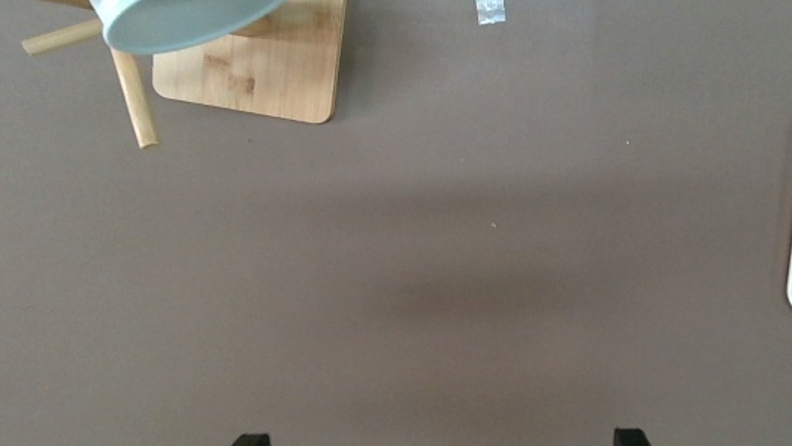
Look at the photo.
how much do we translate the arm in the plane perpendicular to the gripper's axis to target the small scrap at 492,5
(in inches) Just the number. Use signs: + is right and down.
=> (0.7, -8.8)
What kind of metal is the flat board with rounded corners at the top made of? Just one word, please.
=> Wood
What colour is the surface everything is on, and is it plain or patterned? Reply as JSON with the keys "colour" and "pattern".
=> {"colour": "greyish brown", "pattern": "plain"}
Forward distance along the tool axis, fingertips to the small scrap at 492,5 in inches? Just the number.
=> 14.3
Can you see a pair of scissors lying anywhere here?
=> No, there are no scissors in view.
